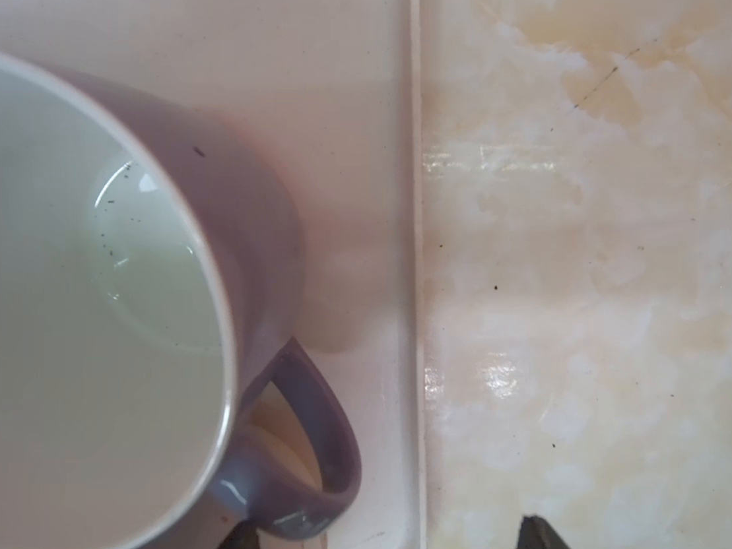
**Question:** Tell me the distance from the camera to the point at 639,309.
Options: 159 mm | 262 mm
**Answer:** 159 mm

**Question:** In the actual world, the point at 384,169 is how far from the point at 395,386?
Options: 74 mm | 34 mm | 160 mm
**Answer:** 74 mm

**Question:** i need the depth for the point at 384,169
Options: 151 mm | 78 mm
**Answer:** 151 mm

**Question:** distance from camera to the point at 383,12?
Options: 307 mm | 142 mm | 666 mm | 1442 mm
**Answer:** 142 mm

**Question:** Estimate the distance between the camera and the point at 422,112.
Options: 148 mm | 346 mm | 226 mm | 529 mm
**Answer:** 148 mm

